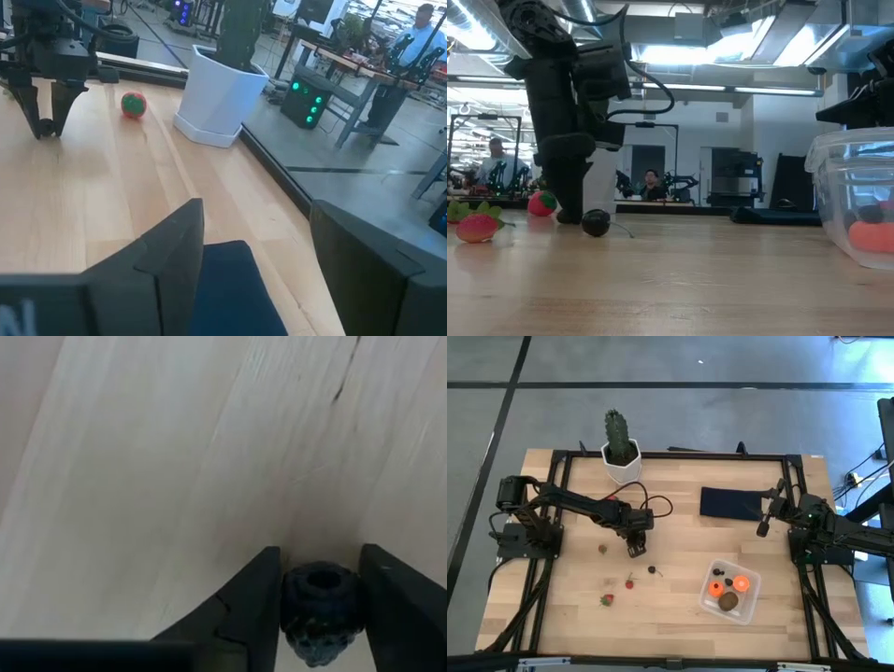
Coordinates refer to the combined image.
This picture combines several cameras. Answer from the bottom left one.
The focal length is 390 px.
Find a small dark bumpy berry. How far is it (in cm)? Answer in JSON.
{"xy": [319, 610], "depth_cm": 8.6}
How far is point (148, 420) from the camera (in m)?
0.097
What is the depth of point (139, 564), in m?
0.101
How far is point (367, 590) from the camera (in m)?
0.094
